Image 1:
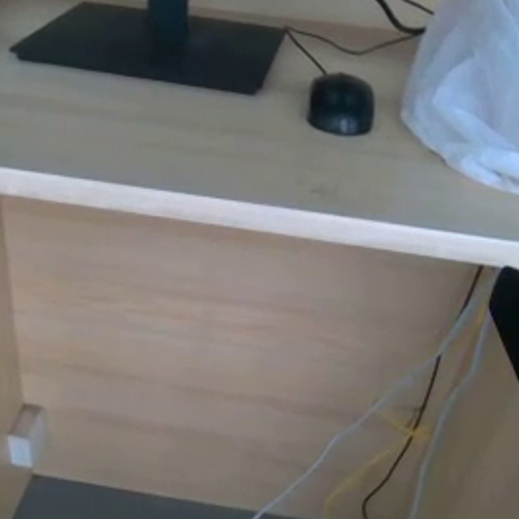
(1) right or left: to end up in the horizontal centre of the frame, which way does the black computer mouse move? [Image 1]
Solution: left
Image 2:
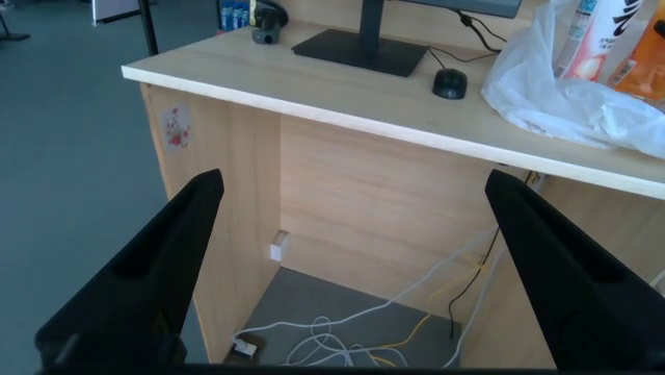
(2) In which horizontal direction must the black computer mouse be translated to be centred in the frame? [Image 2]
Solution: left
